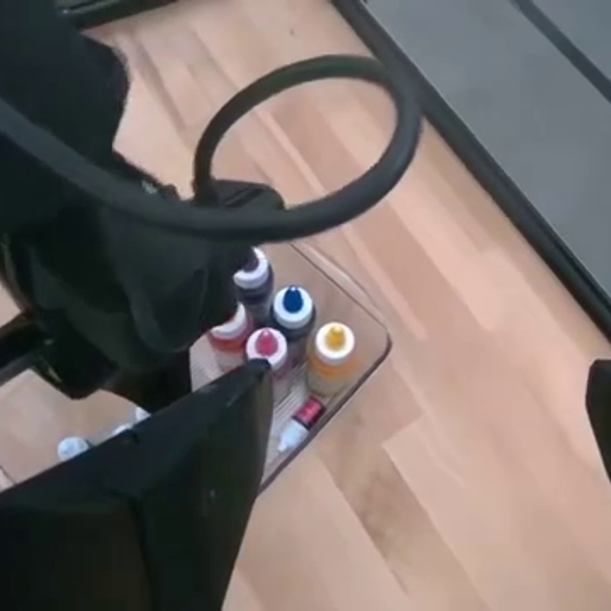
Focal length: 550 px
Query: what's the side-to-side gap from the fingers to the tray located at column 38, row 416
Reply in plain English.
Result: My estimate is 27.7 cm left.
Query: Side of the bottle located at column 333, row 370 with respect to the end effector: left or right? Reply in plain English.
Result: Looks like left.
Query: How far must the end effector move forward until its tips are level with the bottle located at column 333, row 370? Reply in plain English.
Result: About 26.4 cm, forward only.
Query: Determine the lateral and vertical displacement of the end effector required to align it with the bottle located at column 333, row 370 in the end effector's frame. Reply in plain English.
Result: It's 4.7 cm left and 13.4 cm down.
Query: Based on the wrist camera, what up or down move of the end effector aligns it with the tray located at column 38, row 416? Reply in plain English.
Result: Shift 17.6 cm down to line up.
